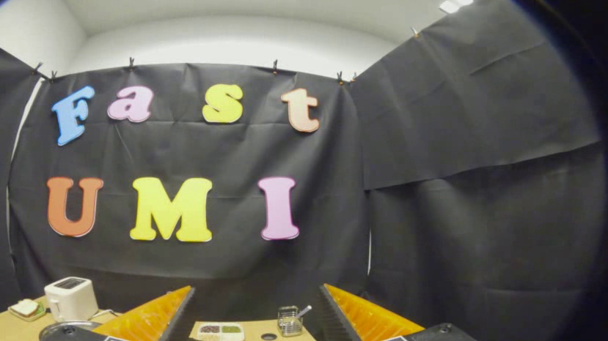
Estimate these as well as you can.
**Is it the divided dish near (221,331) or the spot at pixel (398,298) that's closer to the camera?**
The divided dish near (221,331)

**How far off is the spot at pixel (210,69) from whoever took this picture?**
118.0 centimetres

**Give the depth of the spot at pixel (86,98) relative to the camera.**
83.2 centimetres

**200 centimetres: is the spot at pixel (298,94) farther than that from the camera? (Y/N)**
N

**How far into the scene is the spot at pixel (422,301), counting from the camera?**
68.5 centimetres

